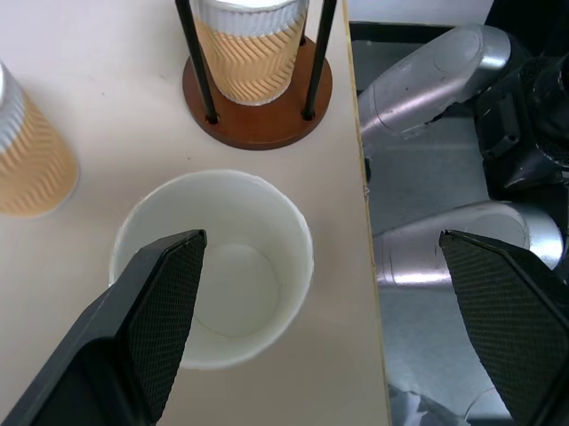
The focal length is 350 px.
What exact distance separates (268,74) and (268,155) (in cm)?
5.4

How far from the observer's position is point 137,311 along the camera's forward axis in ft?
0.205

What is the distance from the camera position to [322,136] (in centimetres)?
24.9

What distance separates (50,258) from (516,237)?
0.367 meters

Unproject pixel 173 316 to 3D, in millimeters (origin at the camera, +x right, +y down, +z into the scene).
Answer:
(-25, 23, 78)

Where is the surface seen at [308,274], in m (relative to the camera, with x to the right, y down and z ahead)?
(0.010, 0.025, 0.151)

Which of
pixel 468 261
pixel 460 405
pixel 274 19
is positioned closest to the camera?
pixel 468 261

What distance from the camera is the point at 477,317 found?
0.085 m

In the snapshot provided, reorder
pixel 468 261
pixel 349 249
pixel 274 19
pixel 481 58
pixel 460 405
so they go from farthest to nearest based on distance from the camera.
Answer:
pixel 460 405, pixel 481 58, pixel 349 249, pixel 274 19, pixel 468 261

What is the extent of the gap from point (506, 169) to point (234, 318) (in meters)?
0.279

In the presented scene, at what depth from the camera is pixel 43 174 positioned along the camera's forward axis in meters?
0.196

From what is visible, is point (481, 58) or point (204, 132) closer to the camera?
point (204, 132)

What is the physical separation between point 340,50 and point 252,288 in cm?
19.0

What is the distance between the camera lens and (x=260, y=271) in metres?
0.219

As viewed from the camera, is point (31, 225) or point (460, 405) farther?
point (460, 405)

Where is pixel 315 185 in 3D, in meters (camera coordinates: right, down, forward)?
(0.020, -0.020, 0.240)

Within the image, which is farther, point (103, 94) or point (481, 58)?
point (481, 58)

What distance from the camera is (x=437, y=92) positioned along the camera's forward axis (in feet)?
1.277

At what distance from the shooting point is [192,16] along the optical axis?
16.9 centimetres

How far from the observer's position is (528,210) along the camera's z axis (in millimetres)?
320

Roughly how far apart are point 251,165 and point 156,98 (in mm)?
85

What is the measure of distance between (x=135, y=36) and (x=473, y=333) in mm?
286

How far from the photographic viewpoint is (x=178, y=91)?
0.249m
